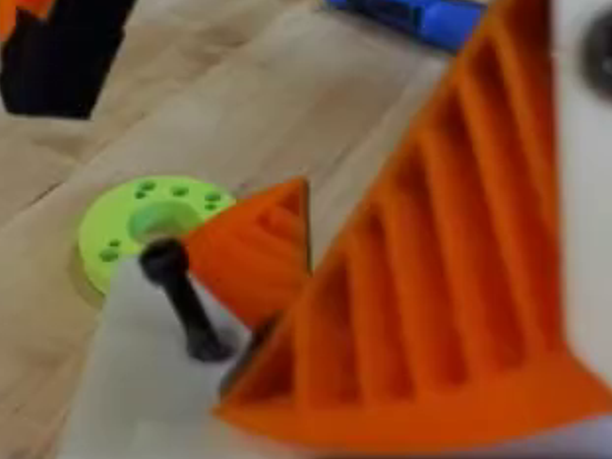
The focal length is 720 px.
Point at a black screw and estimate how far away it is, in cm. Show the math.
Position in the image: (178, 296)
Opposite edges: (154, 241), (214, 363)
Size in pixels = √((214 − 154)² + (363 − 241)²) = 136 px
True size ≈ 2.5 cm
Depth = focal length × true size ÷ size in pixels = 720 × 2.5 ÷ 136 = 13.2 cm
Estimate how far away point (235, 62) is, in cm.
56.4
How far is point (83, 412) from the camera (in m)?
0.110
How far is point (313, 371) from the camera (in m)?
0.124
